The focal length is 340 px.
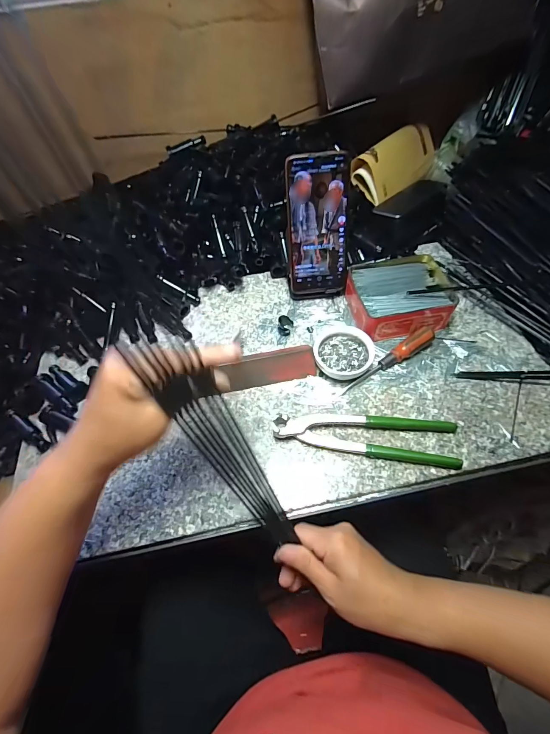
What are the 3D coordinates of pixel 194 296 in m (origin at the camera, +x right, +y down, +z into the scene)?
(-0.120, -0.104, 0.501)

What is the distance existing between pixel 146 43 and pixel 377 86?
0.337 metres

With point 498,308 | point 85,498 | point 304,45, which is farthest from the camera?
point 304,45

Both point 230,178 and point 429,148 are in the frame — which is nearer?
point 230,178

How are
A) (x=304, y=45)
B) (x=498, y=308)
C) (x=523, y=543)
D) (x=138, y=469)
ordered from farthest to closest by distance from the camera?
1. (x=523, y=543)
2. (x=304, y=45)
3. (x=498, y=308)
4. (x=138, y=469)

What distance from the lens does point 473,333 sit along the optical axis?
45.4 cm

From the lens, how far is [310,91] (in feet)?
1.840

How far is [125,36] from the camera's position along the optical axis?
48.1cm

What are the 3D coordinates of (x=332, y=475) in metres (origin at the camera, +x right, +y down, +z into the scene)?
(0.061, 0.116, 0.361)

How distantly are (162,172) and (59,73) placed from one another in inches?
6.96

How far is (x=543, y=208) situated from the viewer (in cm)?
44.9

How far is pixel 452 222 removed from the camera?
0.535 meters

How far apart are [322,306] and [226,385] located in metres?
0.286

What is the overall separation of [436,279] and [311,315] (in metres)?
0.181

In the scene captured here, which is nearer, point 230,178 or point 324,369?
point 324,369

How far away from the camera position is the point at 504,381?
0.411m

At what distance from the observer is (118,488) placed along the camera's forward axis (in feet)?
1.194

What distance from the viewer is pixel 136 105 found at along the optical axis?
0.535m

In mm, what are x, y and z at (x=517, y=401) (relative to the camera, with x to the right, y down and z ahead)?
(285, 40, 397)

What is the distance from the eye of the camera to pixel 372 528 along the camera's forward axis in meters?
0.845

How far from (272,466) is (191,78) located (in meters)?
0.582

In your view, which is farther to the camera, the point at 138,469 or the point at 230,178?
the point at 230,178

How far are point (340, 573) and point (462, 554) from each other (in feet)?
2.286
